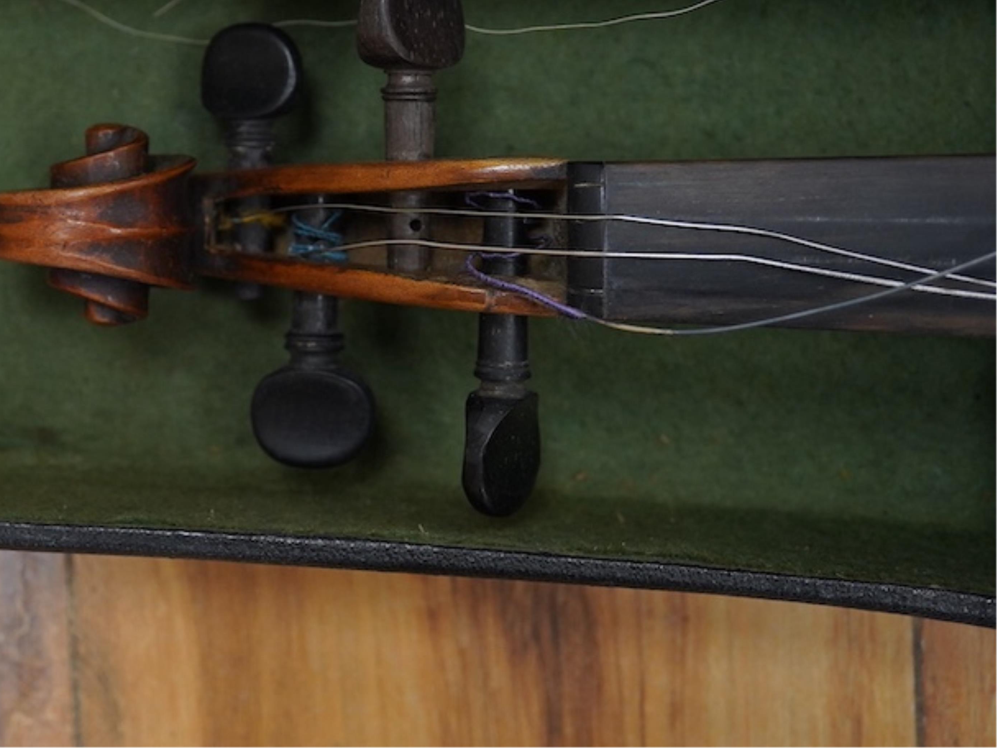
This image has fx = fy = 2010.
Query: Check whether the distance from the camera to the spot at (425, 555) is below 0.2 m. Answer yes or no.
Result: No.
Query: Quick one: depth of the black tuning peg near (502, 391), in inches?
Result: 14 in.
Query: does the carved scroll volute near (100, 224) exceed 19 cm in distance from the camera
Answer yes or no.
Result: Yes.
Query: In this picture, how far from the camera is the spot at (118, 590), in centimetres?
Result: 40 cm.
